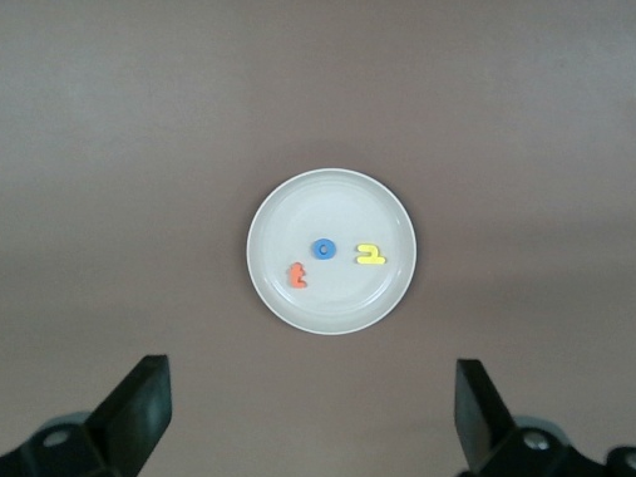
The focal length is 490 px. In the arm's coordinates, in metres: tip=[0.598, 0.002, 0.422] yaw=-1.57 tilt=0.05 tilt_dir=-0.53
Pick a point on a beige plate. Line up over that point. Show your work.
Beige plate: pixel (333, 210)
Spot straight below the gripper: (328, 216)
Error right in the picture ≈ 0.005 m
Error up in the picture ≈ 0.007 m
Picture right, in the arm's axes = (cos(yaw), sin(yaw)) = (cos(-1.57), sin(-1.57)) = (0.001, -1.000)
Picture up, in the arm's axes = (-sin(yaw), cos(yaw)) = (1.000, 0.001)
Move = error right × picture right + error up × picture up = 0.005 × (0.001, -1.000) + 0.007 × (1.000, 0.001) = (0.007, -0.005) m
Goal = tip + move = (0.598, 0.002) + (0.007, -0.005) = (0.605, -0.003) m
Distance to move = √(0.007² + (-0.005)²) = 0.009 m
Lined up before the move (within 0.02 m)? 0.009 < 0.02, so yes
